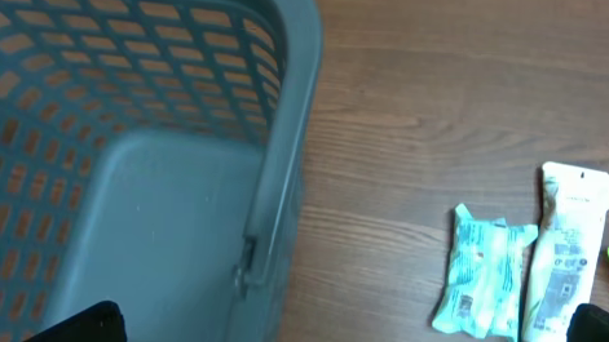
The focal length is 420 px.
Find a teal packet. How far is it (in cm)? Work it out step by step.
Position in the image: (477, 311)
Edges: (474, 336), (498, 219)
Apparent span = sqrt((498 - 474)**2 + (336 - 219)**2) = 119 px
Physical span ~ 11.5 cm
Distance from the camera = focal length * physical span / apparent span = 420 * 11.5 / 119 = 40.6 cm
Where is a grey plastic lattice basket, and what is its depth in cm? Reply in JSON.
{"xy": [122, 56], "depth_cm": 32.4}
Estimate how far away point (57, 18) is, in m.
0.289
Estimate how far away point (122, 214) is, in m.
0.446
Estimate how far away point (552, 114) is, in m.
0.476
